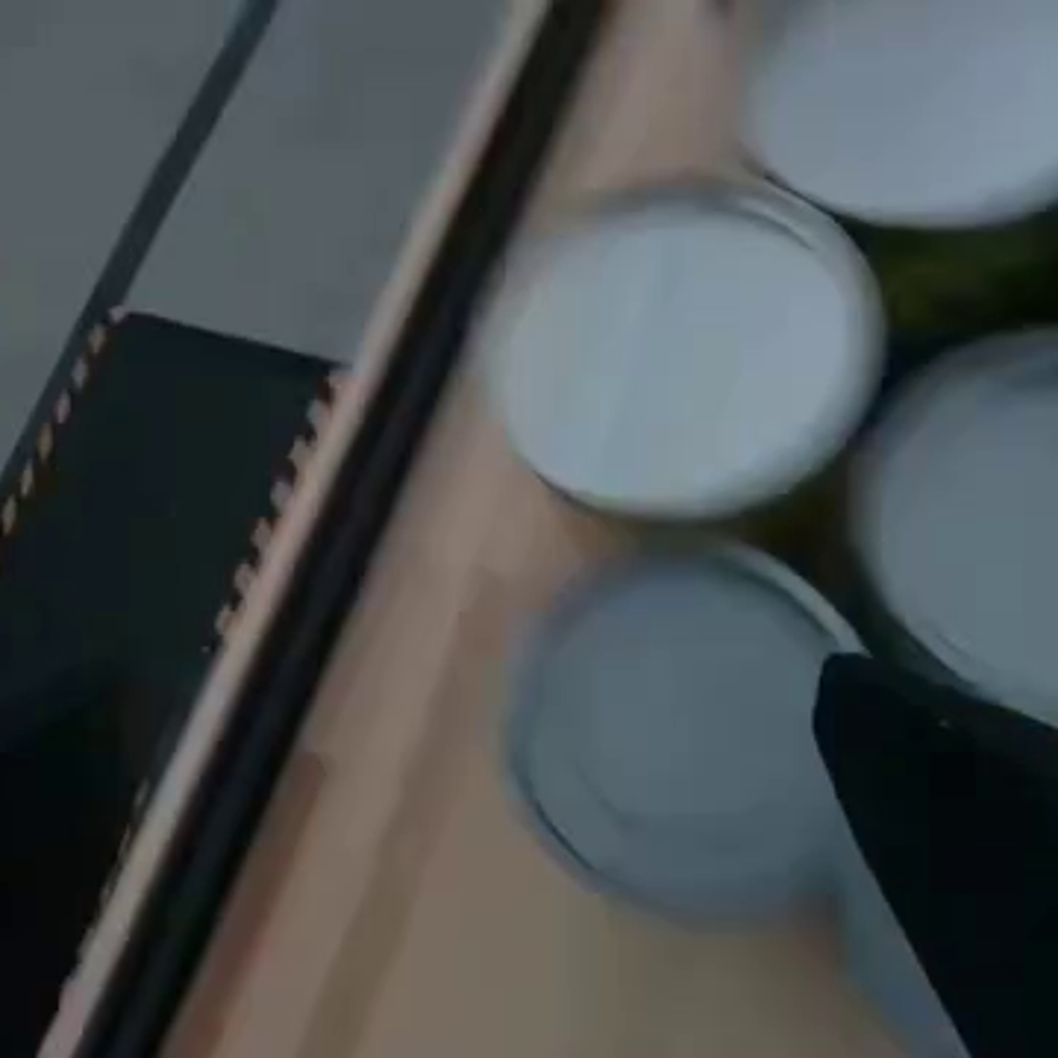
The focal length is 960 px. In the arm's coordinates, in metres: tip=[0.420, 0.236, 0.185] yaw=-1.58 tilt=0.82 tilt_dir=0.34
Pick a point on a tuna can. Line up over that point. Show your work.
Tuna can: pixel (662, 765)
Where the gripper would land: (603, 781)
Offset right in the picture: about 0.010 m
Offset up in the picture: about 0.003 m
Picture right, in the arm's axes = (cos(yaw), sin(yaw)) = (cos(-1.58), sin(-1.58)) = (-0.009, -1.000)
Picture up, in the arm's axes = (-sin(yaw), cos(yaw)) = (1.000, -0.009)
Move = offset right * picture right + offset up * picture up = 0.010 * (-0.009, -1.000) + 0.003 * (1.000, -0.009) = (0.003, -0.010) m
Goal = tip + move = (0.420, 0.236) + (0.003, -0.010) = (0.423, 0.226) m
Distance to move = sqrt(0.003^2 + (-0.010)^2) = 0.010 m
Lined up to begin with (within 0.02 m)? 0.010 < 0.02, so yes
